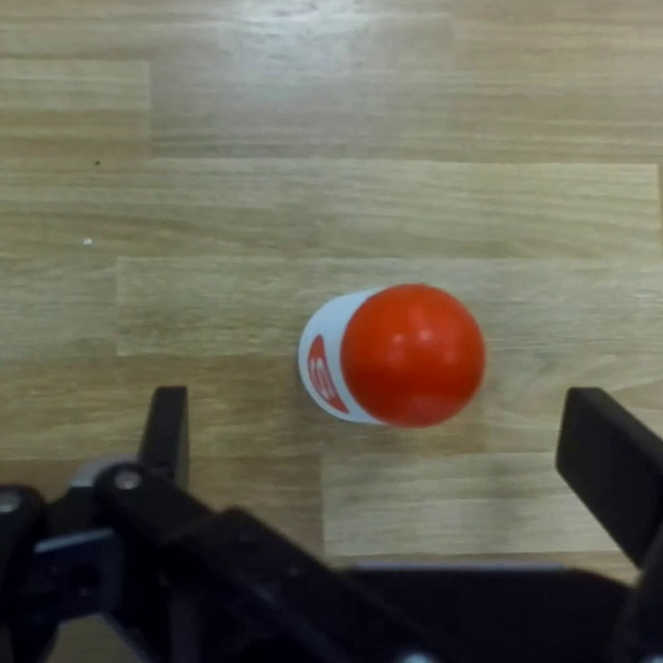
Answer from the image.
In terms of width, is the orange-red cap at <413, 347> larger than 4 cm?

no

Which 3D move takes the orange-red cap at <413, 347> to the red logo at <317, 361>, stated as camera left/right, up/down and forward/back distances? No need to be exact.

1 cm left, 0 cm down, 3 cm forward

